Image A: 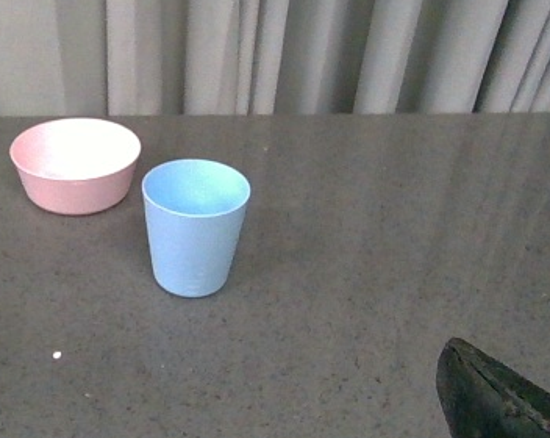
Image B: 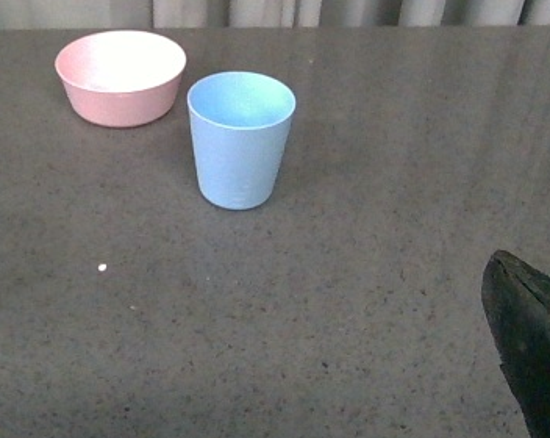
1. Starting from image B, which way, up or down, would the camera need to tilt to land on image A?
up
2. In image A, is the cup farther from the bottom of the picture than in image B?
no
